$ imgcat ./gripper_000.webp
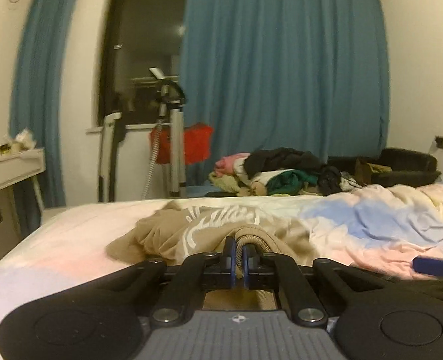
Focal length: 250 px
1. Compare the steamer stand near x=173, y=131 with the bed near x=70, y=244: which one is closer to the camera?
the bed
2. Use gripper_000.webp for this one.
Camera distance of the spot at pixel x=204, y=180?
around 153.8 cm
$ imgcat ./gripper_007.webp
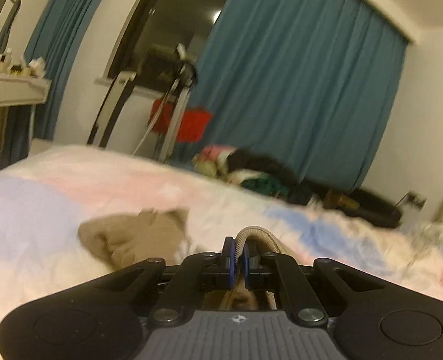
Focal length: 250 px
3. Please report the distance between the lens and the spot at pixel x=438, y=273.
around 57.7 cm
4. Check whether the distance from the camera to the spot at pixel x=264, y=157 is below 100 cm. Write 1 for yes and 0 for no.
0
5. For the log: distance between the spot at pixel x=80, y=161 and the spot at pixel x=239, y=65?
around 141.8 cm
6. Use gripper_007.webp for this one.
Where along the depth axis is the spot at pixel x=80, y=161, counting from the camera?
around 54.8 cm
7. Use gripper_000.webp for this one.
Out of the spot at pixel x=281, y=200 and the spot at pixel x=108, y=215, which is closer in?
the spot at pixel x=108, y=215
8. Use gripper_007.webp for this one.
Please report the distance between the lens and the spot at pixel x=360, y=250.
around 66.1 cm
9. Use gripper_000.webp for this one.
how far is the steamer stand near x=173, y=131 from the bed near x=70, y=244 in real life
around 77.4 cm
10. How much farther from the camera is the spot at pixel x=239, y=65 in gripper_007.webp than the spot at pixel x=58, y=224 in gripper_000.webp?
121.5 cm
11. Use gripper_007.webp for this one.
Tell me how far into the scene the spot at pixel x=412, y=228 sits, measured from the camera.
around 103.0 cm
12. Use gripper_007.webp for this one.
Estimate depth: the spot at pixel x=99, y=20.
around 142.6 cm
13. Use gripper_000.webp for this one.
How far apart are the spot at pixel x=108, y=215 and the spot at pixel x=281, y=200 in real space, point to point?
around 42.6 cm
